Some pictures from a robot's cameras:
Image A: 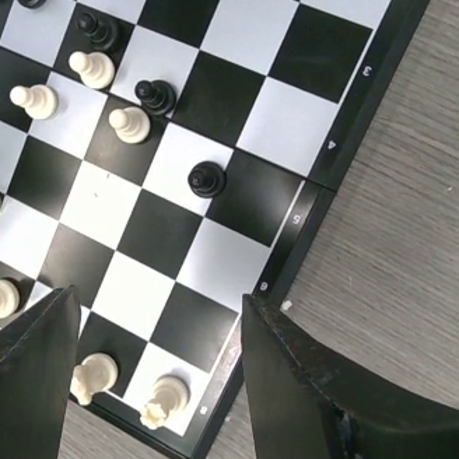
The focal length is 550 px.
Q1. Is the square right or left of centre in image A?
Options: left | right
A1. left

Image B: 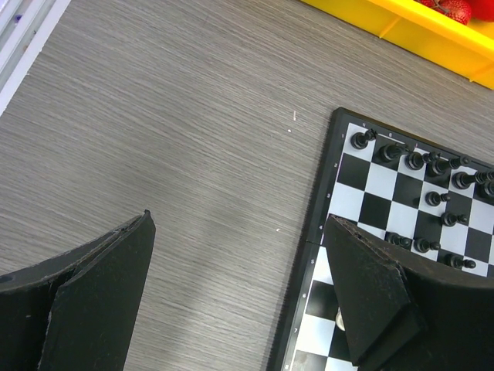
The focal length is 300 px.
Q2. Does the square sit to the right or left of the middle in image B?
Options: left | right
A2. right

